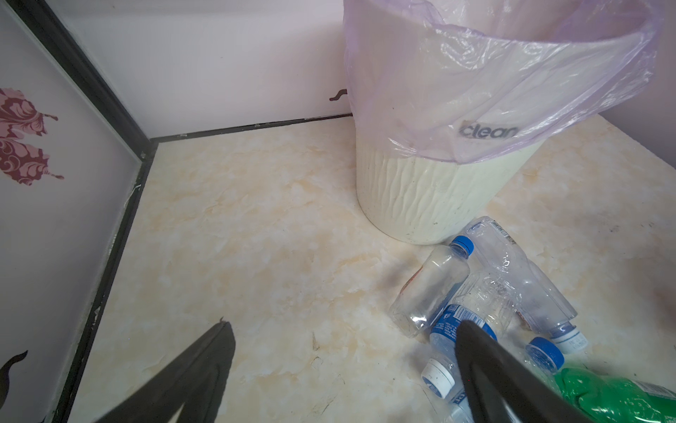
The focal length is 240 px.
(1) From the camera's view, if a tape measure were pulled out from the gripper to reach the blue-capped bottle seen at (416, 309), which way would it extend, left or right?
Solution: right
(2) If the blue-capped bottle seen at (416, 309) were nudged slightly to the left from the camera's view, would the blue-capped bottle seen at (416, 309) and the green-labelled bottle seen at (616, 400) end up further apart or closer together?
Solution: further apart
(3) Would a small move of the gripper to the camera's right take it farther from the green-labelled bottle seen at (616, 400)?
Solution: no
